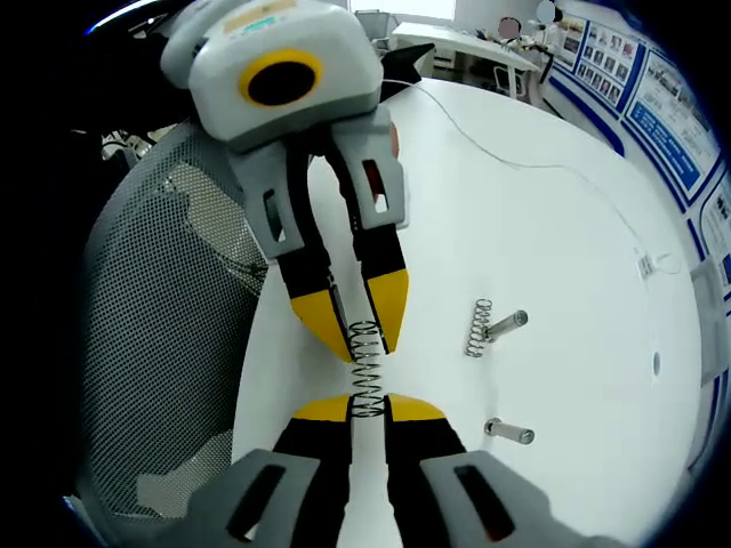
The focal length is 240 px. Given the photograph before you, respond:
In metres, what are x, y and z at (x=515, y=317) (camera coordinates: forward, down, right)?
(0.146, 0.025, 0.102)

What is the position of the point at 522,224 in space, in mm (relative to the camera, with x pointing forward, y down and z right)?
(249, -71, 188)

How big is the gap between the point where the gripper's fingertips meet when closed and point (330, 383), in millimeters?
75

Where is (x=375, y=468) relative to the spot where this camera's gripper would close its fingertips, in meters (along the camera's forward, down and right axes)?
(0.030, 0.092, 0.000)

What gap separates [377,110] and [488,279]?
18.8cm

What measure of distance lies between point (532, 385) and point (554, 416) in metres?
0.05

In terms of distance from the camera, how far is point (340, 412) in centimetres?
8.5

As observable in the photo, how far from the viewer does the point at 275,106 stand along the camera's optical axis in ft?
0.23

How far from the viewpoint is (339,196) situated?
0.27m

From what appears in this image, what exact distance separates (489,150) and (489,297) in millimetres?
258

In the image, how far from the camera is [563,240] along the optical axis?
0.24 meters

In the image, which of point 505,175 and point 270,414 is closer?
point 270,414

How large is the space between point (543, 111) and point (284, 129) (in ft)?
2.51

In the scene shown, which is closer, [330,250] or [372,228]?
[372,228]

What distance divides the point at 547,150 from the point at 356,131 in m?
0.47

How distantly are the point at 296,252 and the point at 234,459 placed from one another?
0.691ft

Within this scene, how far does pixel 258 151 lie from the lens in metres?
0.10

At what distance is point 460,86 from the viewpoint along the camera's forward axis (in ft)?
1.46

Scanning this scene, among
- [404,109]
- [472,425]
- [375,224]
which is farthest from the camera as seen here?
[404,109]

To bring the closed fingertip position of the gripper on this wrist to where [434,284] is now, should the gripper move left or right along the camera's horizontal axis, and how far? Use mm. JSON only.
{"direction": "right", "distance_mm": 56}

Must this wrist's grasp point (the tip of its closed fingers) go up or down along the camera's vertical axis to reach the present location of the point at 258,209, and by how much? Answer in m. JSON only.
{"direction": "up", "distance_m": 0.097}

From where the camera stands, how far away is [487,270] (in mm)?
225

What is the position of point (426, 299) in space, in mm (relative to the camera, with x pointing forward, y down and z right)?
(215, 16, 51)

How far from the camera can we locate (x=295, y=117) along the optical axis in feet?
0.27

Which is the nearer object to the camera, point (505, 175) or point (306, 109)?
point (306, 109)

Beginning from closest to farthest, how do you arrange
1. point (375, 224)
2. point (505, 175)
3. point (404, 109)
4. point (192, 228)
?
point (375, 224), point (192, 228), point (505, 175), point (404, 109)

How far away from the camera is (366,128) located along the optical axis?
98 millimetres
